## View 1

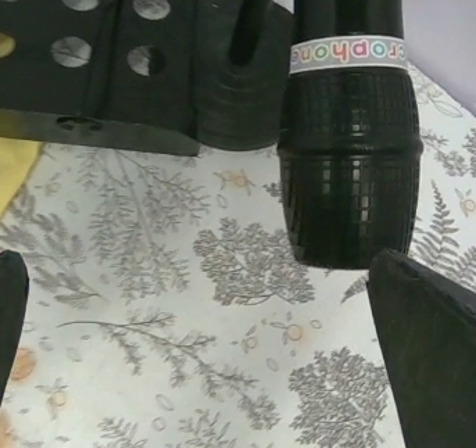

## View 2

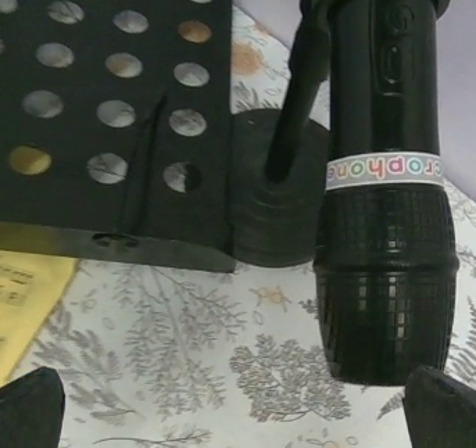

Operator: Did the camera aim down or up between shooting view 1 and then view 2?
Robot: up
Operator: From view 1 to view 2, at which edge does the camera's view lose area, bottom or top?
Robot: bottom
